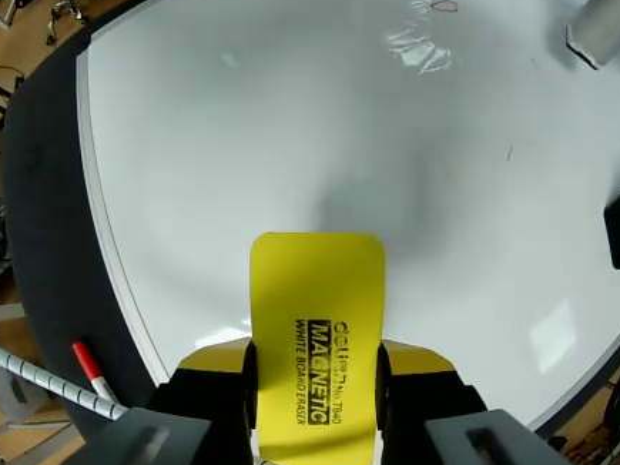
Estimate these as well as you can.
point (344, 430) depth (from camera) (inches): 4
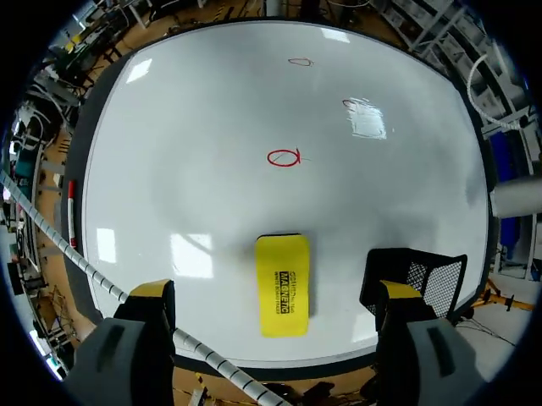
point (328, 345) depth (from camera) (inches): 7
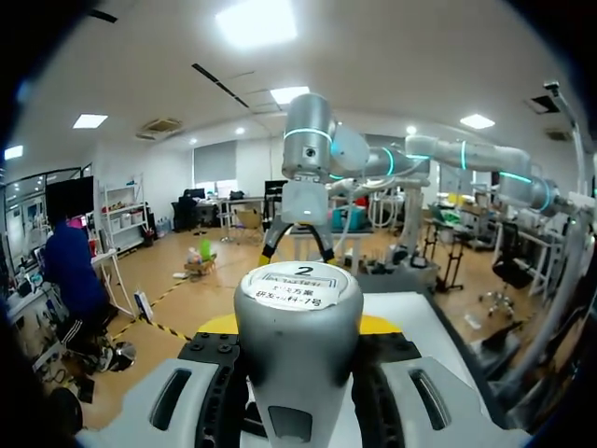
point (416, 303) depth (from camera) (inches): 22
